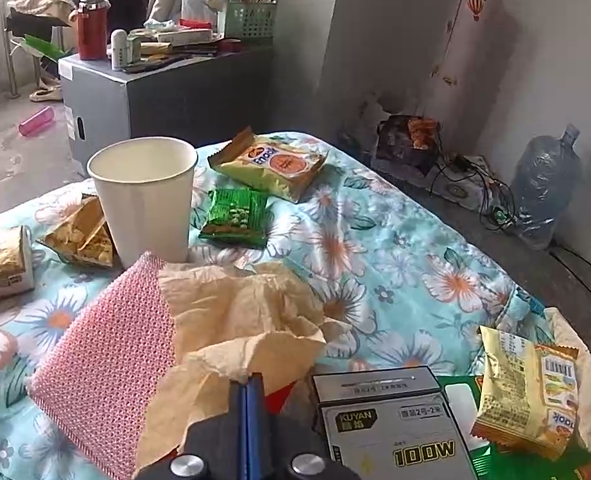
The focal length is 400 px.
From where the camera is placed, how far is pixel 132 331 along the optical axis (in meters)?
0.18

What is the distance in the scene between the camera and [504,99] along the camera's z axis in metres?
1.42

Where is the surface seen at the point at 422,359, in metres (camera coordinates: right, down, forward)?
(0.093, 0.082, 0.263)

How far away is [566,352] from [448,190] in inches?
49.16

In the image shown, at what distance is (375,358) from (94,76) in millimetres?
939

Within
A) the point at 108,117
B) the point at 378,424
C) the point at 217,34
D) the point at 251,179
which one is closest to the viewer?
the point at 378,424

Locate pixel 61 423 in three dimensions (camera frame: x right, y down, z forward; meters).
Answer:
(-0.118, 0.092, 0.159)

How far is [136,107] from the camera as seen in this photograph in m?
0.84

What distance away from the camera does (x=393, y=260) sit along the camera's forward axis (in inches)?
13.19

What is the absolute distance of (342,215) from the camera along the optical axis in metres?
0.36

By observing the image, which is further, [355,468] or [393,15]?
[393,15]

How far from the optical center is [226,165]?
37.8 cm

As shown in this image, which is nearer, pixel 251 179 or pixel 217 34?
pixel 251 179

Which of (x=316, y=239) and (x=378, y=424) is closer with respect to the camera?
(x=378, y=424)

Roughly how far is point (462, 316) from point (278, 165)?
0.726 feet

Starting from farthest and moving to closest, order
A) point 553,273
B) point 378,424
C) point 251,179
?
point 553,273 → point 251,179 → point 378,424

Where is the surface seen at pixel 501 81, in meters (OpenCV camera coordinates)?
(0.870, -0.678, 1.394)

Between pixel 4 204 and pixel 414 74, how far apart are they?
5.511 ft

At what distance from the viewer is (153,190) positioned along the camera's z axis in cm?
22.3

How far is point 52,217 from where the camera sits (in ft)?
0.96

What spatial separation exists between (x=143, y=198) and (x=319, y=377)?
0.15 meters

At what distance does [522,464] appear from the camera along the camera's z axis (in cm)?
19.4

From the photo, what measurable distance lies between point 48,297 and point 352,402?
0.697ft
